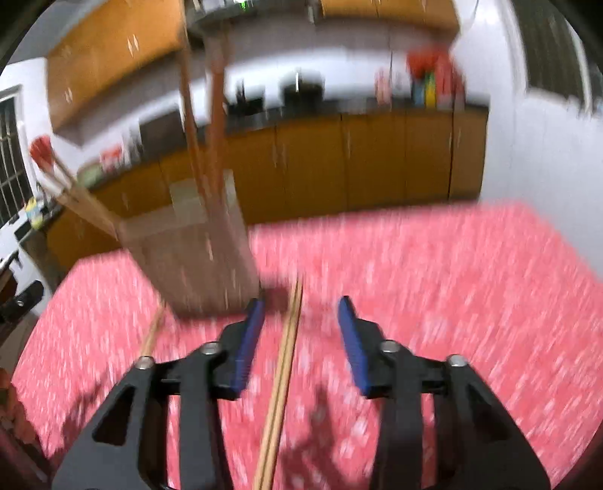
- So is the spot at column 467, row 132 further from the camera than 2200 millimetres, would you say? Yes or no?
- No
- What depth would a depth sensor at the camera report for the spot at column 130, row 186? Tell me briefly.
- The z-distance from the camera to the spot at column 130, row 186 is 1246 millimetres.
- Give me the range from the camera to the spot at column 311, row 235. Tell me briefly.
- In this image, the depth of the spot at column 311, row 235 is roughly 385 millimetres.
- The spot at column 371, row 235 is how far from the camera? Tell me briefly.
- The spot at column 371, row 235 appears at a camera distance of 361 millimetres.
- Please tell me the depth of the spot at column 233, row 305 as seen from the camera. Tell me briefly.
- The distance from the camera to the spot at column 233, row 305 is 252 millimetres.
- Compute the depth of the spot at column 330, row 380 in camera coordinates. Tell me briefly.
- The camera is separated from the spot at column 330, row 380 by 185 millimetres.
